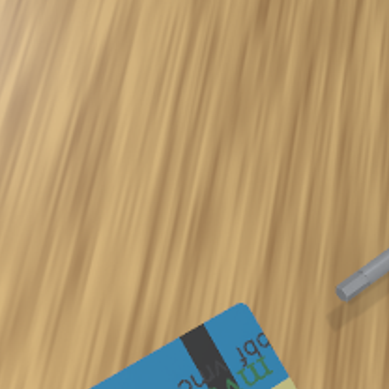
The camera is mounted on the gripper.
Q1. How far is pixel (354, 167) from me, looking through this camera?
1: 17.6 centimeters
2: 33.4 centimeters
3: 63.5 centimeters
4: 9.2 centimeters
A1. 2: 33.4 centimeters

Q2. Please report the distance between the lens and pixel (142, 184).
1: 30.5 centimeters
2: 59.7 centimeters
A2. 1: 30.5 centimeters

Q3. What's farther from the viewpoint: pixel (243, 10) or pixel (31, 156)?
1: pixel (31, 156)
2: pixel (243, 10)
A3. 2: pixel (243, 10)

Q4. distance pixel (359, 232) and pixel (31, 156)
1: 11.9 centimeters
2: 22.8 centimeters
3: 84.4 centimeters
4: 43.9 centimeters
A4. 1: 11.9 centimeters

